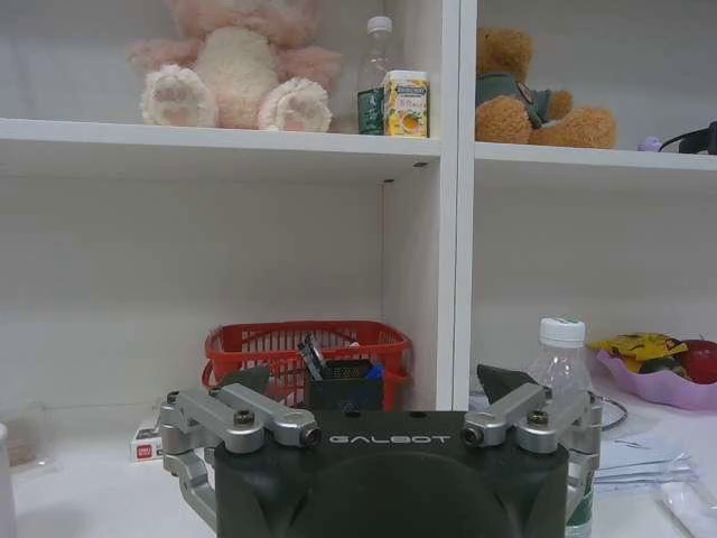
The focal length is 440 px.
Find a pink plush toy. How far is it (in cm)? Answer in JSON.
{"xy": [244, 72], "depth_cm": 50.5}
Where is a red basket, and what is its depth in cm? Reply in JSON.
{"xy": [372, 336], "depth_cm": 67.4}
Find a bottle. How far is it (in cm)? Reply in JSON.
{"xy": [376, 64], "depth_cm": 56.0}
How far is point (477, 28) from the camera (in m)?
0.636
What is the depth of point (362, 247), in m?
0.694
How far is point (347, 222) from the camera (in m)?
0.686
